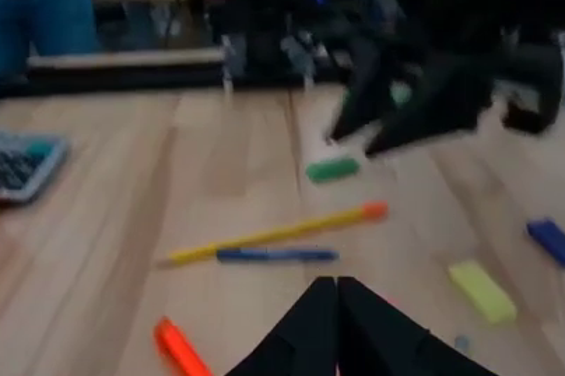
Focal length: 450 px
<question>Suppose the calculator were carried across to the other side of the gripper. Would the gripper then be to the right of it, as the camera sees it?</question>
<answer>no</answer>
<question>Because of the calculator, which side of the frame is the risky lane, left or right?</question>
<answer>left</answer>
